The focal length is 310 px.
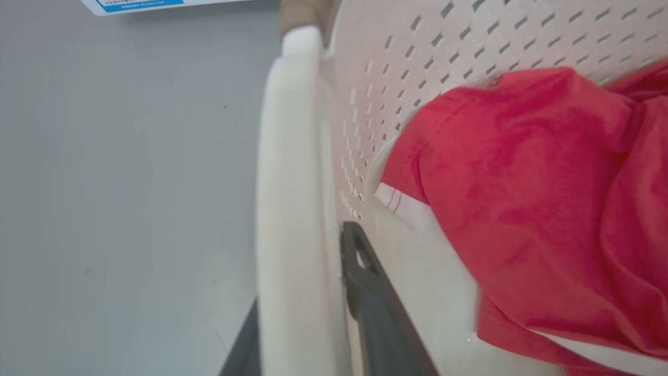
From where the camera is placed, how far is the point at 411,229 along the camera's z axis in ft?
0.630

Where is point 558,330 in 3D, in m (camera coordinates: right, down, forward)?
(0.115, 0.073, 0.152)

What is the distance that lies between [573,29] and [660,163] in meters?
0.076

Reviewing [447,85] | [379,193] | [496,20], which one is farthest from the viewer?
[379,193]

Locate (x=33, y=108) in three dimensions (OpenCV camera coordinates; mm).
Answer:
(-224, -59, 212)

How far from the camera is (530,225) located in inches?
6.46

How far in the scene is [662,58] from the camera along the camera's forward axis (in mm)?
146

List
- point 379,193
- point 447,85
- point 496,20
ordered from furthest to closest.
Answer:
point 379,193 > point 447,85 > point 496,20

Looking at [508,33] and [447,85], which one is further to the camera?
[447,85]

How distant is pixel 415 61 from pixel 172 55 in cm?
17.6

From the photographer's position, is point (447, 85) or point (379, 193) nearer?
point (447, 85)

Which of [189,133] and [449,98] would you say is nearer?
[449,98]

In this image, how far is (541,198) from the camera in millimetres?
166

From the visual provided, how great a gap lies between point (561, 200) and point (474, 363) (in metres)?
0.108

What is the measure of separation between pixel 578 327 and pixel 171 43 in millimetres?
302

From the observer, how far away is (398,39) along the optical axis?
114 millimetres

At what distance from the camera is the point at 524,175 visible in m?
0.169

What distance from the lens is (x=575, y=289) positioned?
14.7 centimetres

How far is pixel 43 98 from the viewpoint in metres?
0.213

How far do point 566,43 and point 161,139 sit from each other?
24.3 centimetres

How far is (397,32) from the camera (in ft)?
0.364

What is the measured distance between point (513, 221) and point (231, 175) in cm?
17.4

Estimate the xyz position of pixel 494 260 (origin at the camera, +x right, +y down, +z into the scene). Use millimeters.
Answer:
(89, 40, 168)
